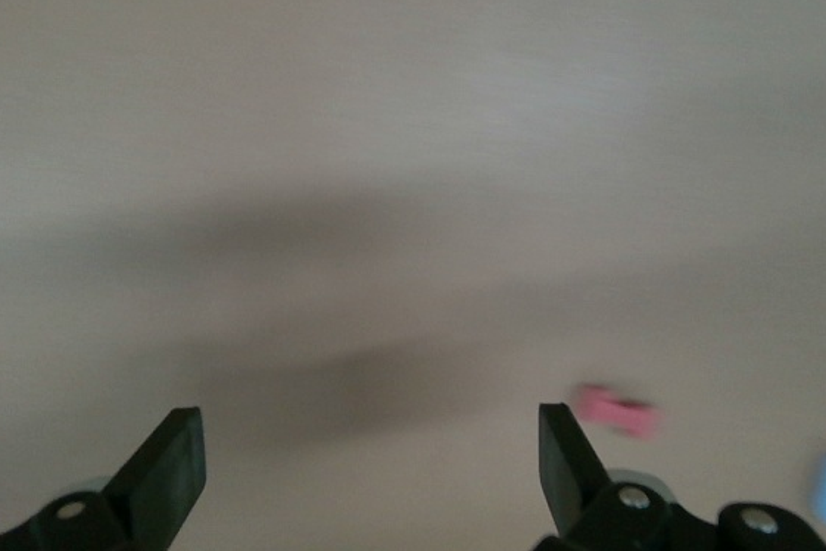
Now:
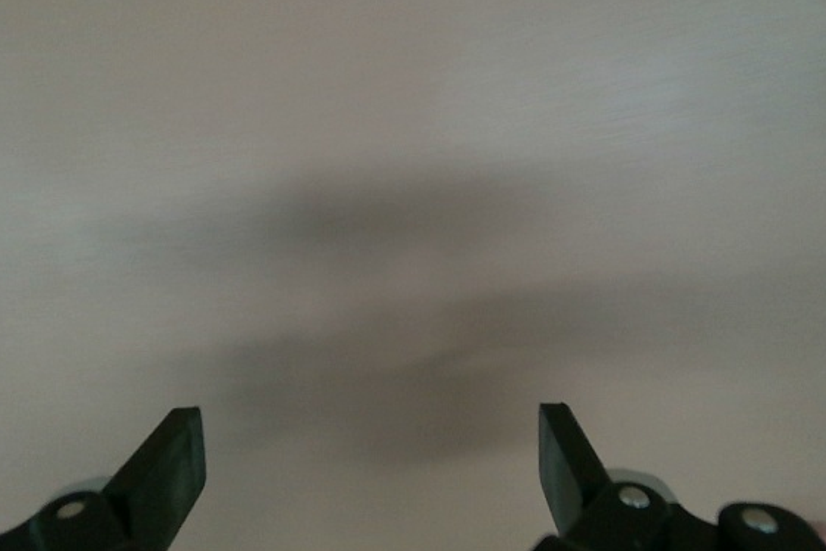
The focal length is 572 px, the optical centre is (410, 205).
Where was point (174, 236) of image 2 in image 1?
[82, 159]
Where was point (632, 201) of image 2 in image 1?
[484, 134]
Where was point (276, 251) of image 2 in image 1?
[179, 173]
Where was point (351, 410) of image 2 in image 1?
[244, 316]
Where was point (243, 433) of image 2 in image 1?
[143, 341]
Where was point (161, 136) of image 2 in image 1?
[72, 66]
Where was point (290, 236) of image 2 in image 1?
[193, 160]
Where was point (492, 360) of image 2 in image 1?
[368, 269]
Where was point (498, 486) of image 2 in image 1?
[371, 379]
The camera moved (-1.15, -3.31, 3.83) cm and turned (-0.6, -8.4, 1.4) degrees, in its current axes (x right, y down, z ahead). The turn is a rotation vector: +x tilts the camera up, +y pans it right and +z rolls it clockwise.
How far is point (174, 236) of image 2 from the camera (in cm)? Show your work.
Same point in image 1: (82, 159)
Lens distortion: small
Without the rotation = (82, 159) rotated by (0.6, 8.4, -1.4) degrees = (184, 163)
Disparity in y = 163 − 236 = -73 px
Pixels from centre = 163 − 205 = -42 px
Depth = (focal length × move down − pixels from centre × move ahead) / disparity = (572 × (-3.31) − (-42) × 3.83) / (-73) = (-1893.32 − (-160.86)) / (-73) = -1732.46 / (-73) = 23.7 cm
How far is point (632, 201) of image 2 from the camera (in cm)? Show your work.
Same point in image 1: (484, 134)
Lens distortion: small
Without the rotation = (484, 134) rotated by (0.6, 8.4, -1.4) degrees = (570, 123)
Disparity in y = 123 − 201 = -78 px
Pixels from centre = 123 − 205 = -82 px
Depth = (focal length × move down − pixels from centre × move ahead) / disparity = (572 × (-3.31) − (-82) × 3.83) / (-78) = (-1893.32 − (-314.06)) / (-78) = -1579.26 / (-78) = 20.2 cm
